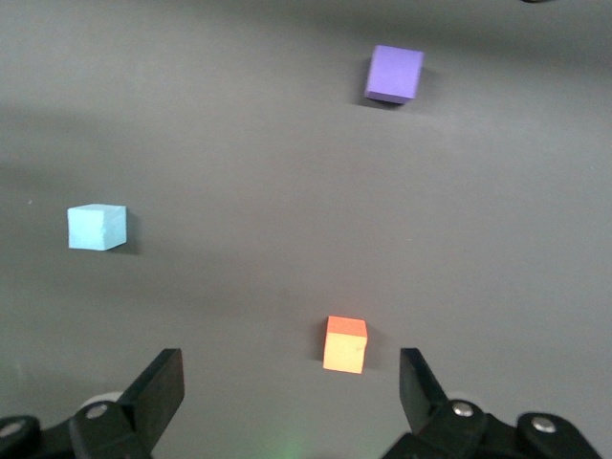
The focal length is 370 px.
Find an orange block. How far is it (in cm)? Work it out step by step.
Location: (347, 334)
Edge pixels: (342, 370), (349, 319)
Size in the image = √((349 − 342)² + (370 − 319)²) = 51 px
True size ≈ 8.1 cm
Distance = focal length × true size ÷ size in the image = 370 × 8.1 ÷ 51 = 58.8 cm
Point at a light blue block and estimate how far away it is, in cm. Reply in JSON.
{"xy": [97, 225], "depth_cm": 56.2}
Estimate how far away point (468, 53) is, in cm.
53.6
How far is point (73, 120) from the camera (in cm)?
59.7
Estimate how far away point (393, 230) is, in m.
0.592
